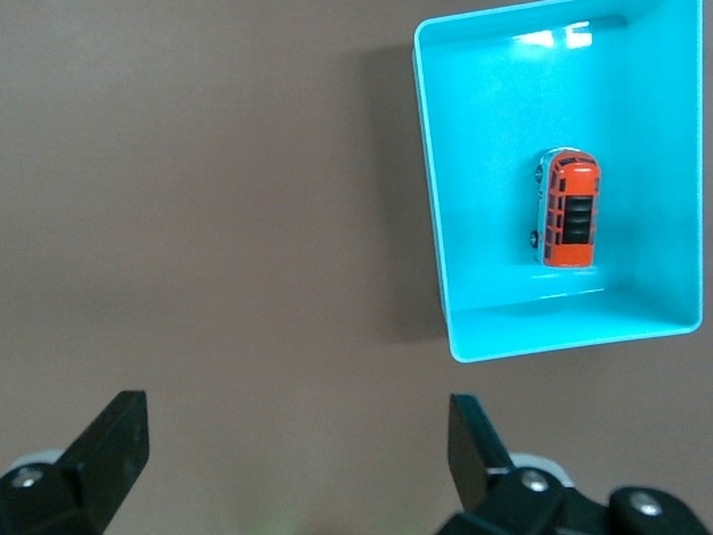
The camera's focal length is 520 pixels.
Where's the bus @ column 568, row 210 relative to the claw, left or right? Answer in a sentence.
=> To reach the bus @ column 568, row 210, the hand has to go right.
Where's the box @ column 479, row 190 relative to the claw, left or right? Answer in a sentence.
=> To reach the box @ column 479, row 190, the hand has to go right.
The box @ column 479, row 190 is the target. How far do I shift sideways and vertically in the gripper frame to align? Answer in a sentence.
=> The alignment correction needed for the box @ column 479, row 190 in the gripper frame is 17.3 centimeters right and 4.4 centimeters up.
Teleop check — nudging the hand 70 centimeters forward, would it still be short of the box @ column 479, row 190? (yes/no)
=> no
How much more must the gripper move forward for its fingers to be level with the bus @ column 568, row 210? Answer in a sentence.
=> In the gripper's forward direction, the gap from the tips to the bus @ column 568, row 210 measures 35.2 centimeters.
